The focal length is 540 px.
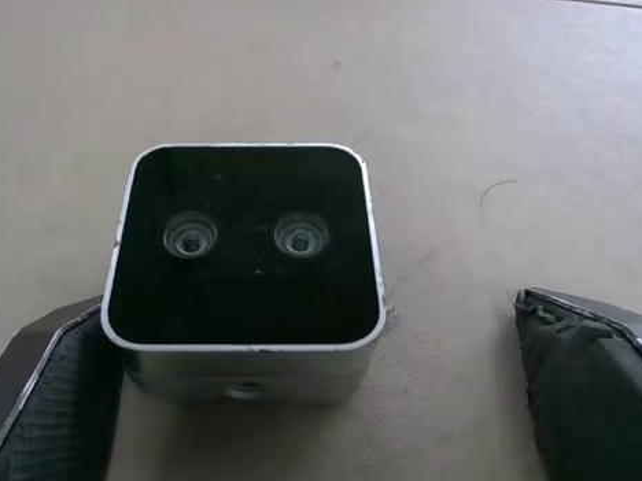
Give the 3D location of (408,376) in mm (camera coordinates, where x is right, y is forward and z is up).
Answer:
(16, 100, -25)

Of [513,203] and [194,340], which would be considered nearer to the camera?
[194,340]

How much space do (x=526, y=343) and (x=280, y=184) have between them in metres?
0.05

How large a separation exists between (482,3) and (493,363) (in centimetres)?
13.2

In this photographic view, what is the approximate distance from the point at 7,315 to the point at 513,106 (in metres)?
0.14

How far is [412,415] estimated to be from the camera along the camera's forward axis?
9.6 cm

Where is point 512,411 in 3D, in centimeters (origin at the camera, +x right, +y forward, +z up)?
(3.4, 9.8, -3.1)

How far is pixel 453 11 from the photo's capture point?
7.17 inches

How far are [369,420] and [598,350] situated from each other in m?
0.04

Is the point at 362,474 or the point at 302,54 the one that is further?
the point at 302,54

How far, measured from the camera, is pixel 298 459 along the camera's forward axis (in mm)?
89

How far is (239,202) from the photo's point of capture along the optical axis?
0.312 feet

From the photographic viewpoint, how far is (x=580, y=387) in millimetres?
79

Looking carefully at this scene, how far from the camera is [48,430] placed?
63 millimetres

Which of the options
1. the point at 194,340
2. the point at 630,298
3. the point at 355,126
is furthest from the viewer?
the point at 355,126

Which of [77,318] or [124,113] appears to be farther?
[124,113]

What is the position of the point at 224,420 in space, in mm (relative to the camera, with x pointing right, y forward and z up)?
(-17, 92, -31)

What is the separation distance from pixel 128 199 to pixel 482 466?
0.07 meters

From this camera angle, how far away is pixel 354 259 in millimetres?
83

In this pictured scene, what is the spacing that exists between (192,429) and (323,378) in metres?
0.03

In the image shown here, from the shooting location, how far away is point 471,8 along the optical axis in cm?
18.4

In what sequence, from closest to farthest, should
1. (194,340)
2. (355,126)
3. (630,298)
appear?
(194,340) < (630,298) < (355,126)

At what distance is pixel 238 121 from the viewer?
0.463ft
